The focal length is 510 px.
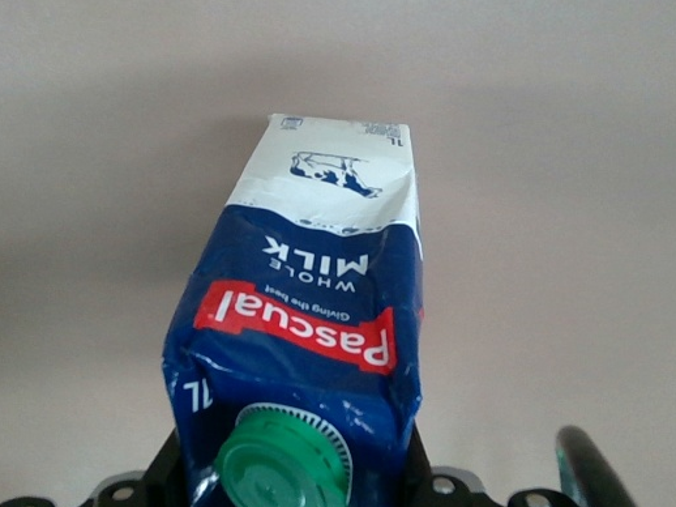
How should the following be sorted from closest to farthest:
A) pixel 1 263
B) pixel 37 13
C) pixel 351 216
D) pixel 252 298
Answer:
1. pixel 252 298
2. pixel 351 216
3. pixel 37 13
4. pixel 1 263

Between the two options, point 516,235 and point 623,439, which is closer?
point 516,235

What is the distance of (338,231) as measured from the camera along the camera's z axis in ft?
0.545

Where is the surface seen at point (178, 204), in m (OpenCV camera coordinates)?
(-0.142, -0.044, 0.445)

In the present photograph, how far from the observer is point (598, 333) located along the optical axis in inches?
19.74

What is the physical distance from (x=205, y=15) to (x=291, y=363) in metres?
0.348

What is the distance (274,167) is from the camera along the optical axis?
0.205 m

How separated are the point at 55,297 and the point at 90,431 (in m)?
0.178

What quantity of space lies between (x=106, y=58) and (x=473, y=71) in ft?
0.945

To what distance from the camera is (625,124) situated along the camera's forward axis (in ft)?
1.351

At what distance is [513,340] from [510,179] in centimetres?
16.8

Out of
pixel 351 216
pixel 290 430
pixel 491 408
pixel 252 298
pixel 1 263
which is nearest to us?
pixel 290 430

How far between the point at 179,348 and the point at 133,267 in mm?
393

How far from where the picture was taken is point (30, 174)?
433 mm

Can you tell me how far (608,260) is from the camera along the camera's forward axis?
0.466m

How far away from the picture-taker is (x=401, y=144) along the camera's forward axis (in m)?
0.242

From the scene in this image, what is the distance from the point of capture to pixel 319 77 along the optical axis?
398mm

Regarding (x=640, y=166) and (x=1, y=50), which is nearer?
(x=1, y=50)

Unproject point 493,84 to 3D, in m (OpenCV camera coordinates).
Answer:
(0.123, -0.133, 0.399)

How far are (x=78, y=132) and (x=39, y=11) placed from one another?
0.093 m

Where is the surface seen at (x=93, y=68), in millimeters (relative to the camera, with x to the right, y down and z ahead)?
(-194, -147, 395)

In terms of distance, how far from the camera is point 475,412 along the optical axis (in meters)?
0.548

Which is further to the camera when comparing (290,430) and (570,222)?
(570,222)
